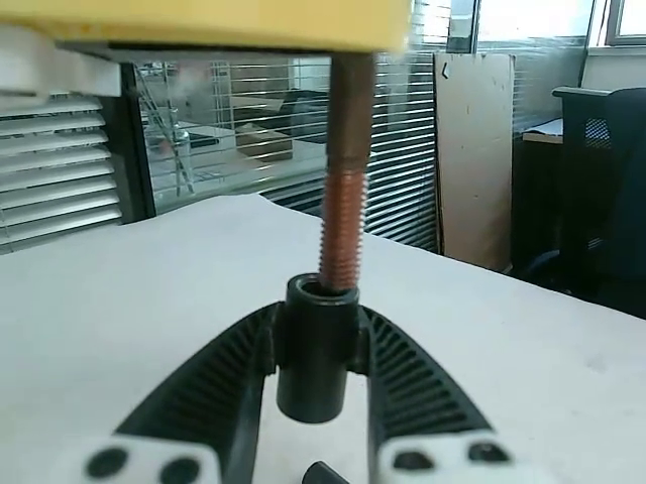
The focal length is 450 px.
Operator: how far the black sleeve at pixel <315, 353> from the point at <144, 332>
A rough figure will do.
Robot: Estimated: 0.35 metres.
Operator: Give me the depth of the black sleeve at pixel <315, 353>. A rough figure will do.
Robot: Its depth is about 0.12 metres.
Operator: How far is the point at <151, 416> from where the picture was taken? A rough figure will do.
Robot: 0.08 metres or so.
